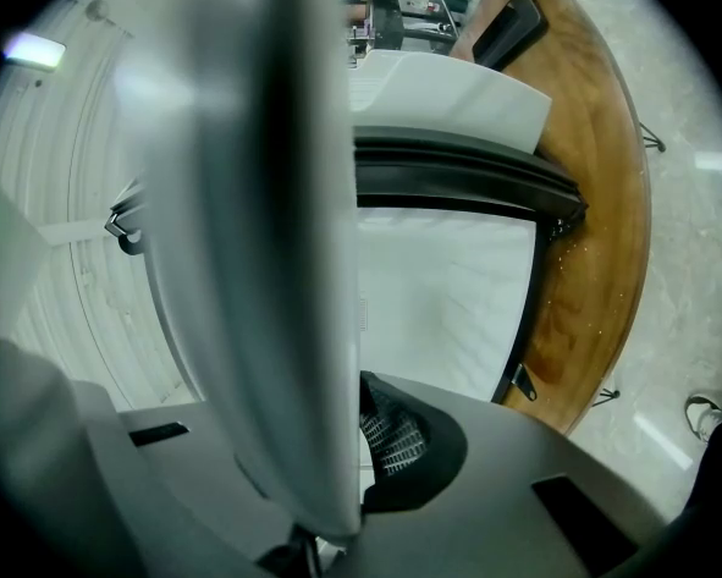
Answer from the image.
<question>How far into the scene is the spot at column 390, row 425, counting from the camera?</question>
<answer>80 mm</answer>
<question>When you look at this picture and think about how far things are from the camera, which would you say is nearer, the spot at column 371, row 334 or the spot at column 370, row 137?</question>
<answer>The spot at column 370, row 137</answer>
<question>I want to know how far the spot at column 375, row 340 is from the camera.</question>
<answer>387 mm</answer>
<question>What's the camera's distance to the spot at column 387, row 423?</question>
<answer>82 mm</answer>
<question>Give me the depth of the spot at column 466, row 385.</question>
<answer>248 mm</answer>
